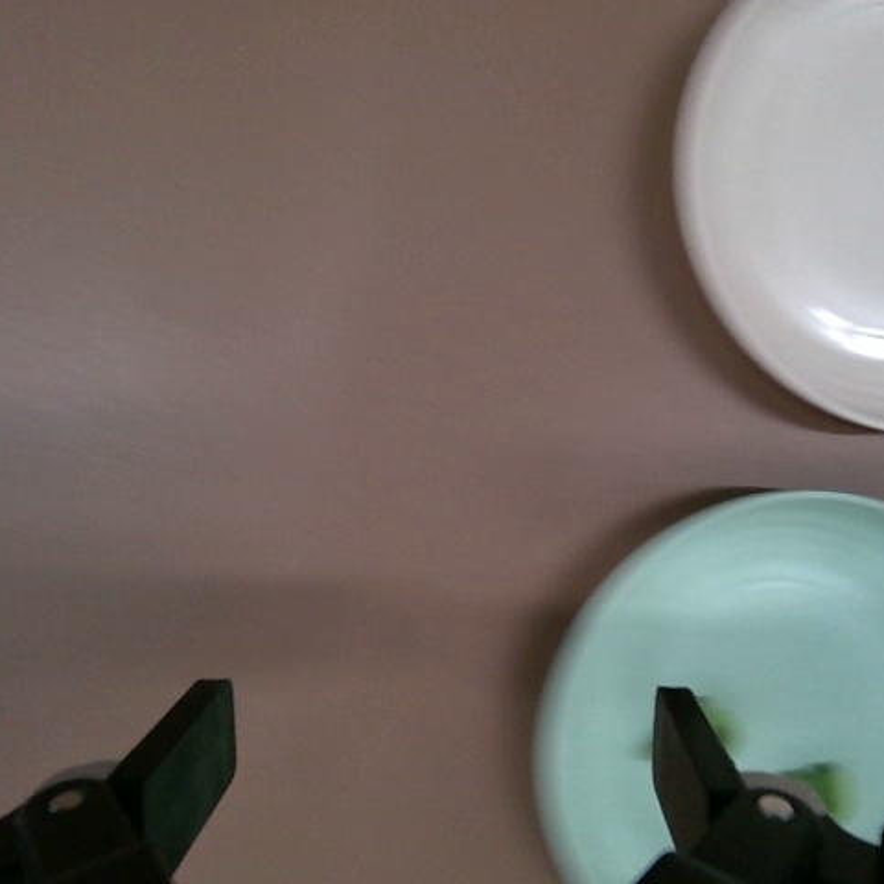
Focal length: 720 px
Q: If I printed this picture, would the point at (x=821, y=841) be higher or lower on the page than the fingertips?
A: lower
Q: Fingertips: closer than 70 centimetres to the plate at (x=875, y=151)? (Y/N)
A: Y
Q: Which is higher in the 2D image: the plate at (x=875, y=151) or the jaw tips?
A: the plate at (x=875, y=151)
